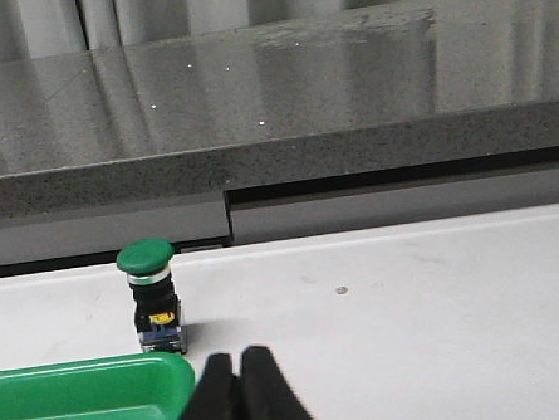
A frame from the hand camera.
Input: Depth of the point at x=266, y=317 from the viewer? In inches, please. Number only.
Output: 18.0
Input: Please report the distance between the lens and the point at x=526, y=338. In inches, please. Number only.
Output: 16.1
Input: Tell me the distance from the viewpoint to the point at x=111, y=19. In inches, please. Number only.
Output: 42.7
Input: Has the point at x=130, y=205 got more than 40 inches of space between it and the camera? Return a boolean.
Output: False
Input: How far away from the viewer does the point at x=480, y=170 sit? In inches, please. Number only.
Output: 21.9
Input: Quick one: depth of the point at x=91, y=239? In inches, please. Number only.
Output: 21.8
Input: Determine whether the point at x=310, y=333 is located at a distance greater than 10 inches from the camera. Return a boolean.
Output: True
